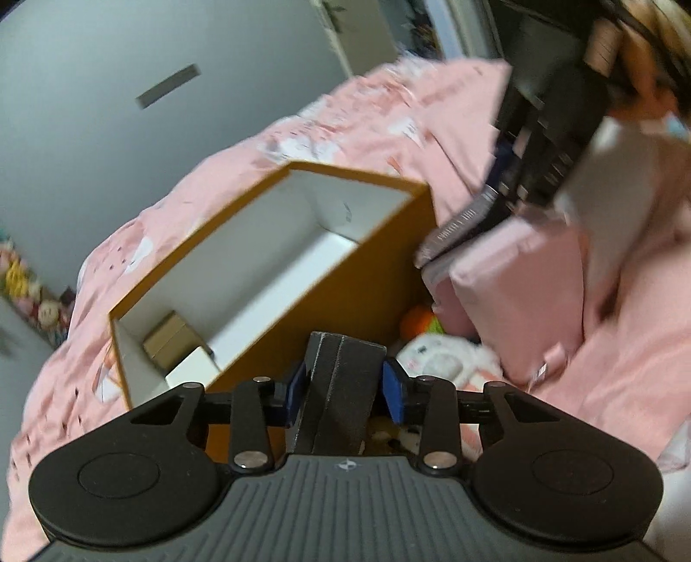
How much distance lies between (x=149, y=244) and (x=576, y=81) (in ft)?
2.324

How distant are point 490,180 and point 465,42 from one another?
229.4cm

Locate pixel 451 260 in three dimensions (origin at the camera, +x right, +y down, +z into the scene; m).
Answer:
(0.077, -0.020, 0.227)

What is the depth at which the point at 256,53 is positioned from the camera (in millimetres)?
1603

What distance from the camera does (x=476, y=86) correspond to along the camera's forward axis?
0.358 m

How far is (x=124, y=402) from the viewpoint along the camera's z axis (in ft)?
1.067

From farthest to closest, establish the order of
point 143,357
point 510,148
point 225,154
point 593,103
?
point 225,154, point 143,357, point 510,148, point 593,103

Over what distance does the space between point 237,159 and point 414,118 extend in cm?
38.2

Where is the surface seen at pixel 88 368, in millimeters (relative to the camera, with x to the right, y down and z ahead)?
(-430, 134, 396)

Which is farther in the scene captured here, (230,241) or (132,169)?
(132,169)

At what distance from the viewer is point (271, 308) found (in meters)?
0.383

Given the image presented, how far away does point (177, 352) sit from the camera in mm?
325

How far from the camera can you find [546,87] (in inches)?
5.01

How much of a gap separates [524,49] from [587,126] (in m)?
0.089

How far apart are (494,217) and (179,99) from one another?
206.3 cm

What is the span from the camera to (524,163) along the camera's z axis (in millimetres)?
157

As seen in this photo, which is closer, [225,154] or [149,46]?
[225,154]

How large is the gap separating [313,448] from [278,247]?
33.3cm

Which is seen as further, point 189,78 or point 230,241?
point 189,78

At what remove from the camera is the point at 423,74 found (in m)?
0.671

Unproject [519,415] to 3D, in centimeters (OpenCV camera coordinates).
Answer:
(4.9, 3.6, 7.7)

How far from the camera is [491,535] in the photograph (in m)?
0.037

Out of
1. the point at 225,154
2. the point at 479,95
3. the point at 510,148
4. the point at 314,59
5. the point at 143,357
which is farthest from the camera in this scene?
the point at 314,59
